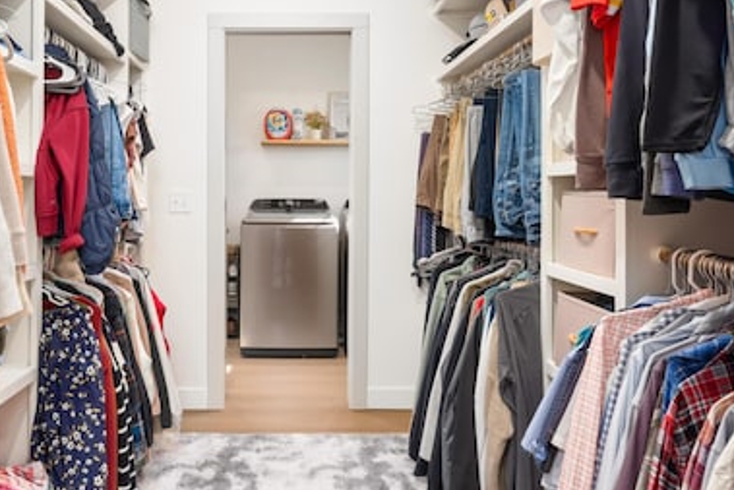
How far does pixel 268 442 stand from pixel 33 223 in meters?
1.47

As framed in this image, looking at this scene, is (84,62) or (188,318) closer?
(84,62)

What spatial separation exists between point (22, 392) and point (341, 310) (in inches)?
116

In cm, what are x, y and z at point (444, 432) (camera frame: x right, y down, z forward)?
(22, 56, 205)

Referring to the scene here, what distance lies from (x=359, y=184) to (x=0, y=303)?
2060 millimetres

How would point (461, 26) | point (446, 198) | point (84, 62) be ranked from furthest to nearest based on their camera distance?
point (461, 26) → point (446, 198) → point (84, 62)

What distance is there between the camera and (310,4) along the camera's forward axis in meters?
3.02

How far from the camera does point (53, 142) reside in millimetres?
1723

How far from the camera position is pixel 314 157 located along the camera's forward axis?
4.83 metres

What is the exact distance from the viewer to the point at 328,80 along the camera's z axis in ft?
15.7

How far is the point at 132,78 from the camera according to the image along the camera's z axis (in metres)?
2.85

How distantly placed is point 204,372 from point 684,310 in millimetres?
2348

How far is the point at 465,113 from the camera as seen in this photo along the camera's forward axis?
2.47 m

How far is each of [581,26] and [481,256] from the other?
144 centimetres

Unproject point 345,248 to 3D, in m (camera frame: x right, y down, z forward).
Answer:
(-0.17, 0.02, 4.61)

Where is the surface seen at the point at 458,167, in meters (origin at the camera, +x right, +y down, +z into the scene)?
(0.34, -0.31, 2.54)

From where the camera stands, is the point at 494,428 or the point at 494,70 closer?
the point at 494,428

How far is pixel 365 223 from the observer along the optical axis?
3.14 meters

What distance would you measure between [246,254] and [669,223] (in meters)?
3.02

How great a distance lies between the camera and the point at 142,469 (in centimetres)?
239

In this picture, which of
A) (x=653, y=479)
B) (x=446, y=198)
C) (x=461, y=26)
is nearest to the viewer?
(x=653, y=479)

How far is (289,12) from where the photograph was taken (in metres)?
3.01

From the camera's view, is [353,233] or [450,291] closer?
[450,291]
